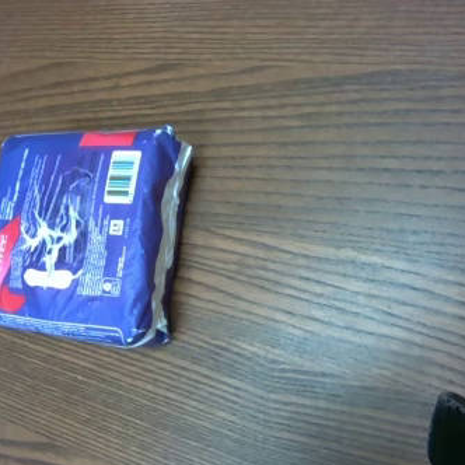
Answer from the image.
the depth at the packet at column 79, row 231?

26.4 centimeters

left or right to line up w/ the packet at column 79, row 231?

left

